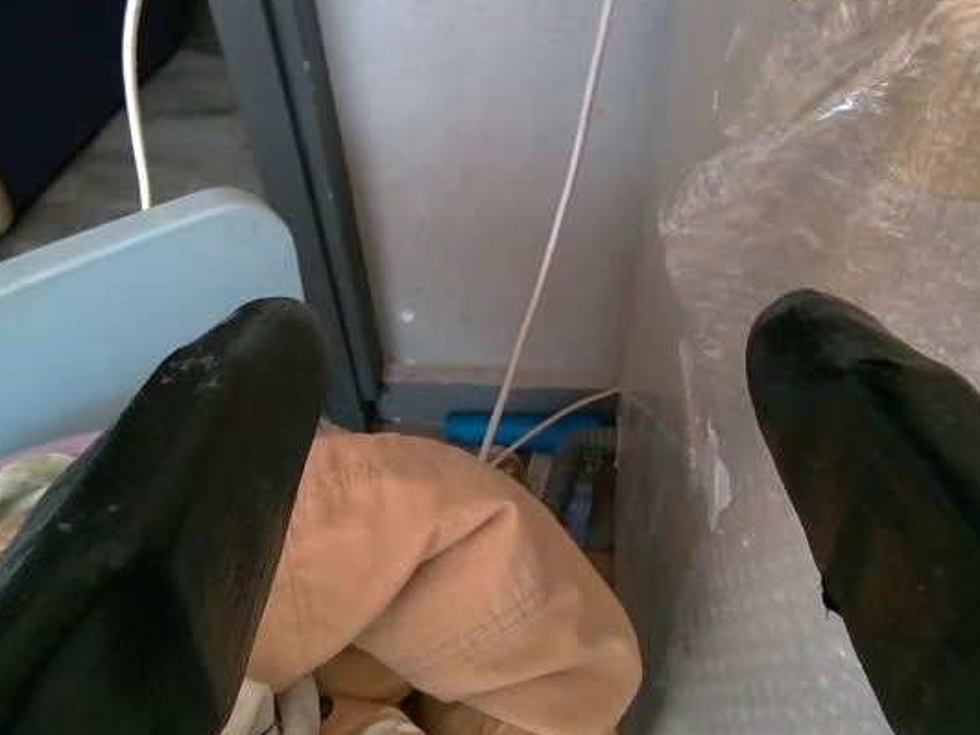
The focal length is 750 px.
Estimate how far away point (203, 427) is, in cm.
6.6
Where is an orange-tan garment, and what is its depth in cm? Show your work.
Location: (421, 556)
Edge pixels: (439, 699), (490, 472)
Apparent size = √((490 - 439)² + (699 - 472)²) = 233 px
Real size ≈ 7.6 cm
Distance from the camera = focal length · real size / apparent size = 750 · 7.6 / 233 = 24.5 cm
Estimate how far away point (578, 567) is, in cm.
26.8
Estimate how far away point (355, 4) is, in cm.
71.4
